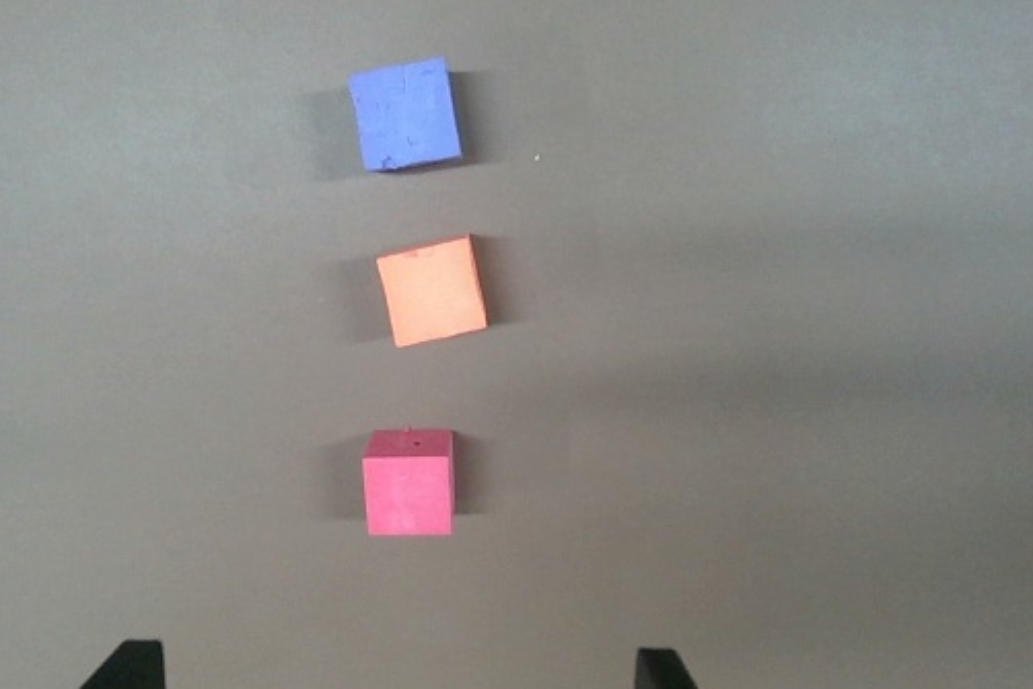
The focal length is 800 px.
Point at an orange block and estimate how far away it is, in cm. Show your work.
Pixel: (435, 291)
Endpoints: (387, 302), (481, 281)
Size in the image = sqrt((481 - 387)^2 + (302 - 281)^2) = 96 px
True size: about 6.3 cm
Depth = focal length * true size / size in the image = 800 * 6.3 / 96 = 52.5 cm
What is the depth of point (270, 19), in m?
0.537
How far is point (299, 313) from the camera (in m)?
0.589
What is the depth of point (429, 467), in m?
0.555
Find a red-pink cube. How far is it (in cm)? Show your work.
Pixel: (408, 482)
Endpoints: (407, 430), (407, 535)
Size in the image = 535 - 430 = 105 px
True size: about 7.8 cm
Depth = focal length * true size / size in the image = 800 * 7.8 / 105 = 59.4 cm
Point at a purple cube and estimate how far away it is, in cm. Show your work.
Pixel: (406, 114)
Endpoints: (396, 64), (414, 167)
Size in the image = sqrt((414 - 396)^2 + (167 - 64)^2) = 105 px
True size: about 6.2 cm
Depth = focal length * true size / size in the image = 800 * 6.2 / 105 = 47.2 cm
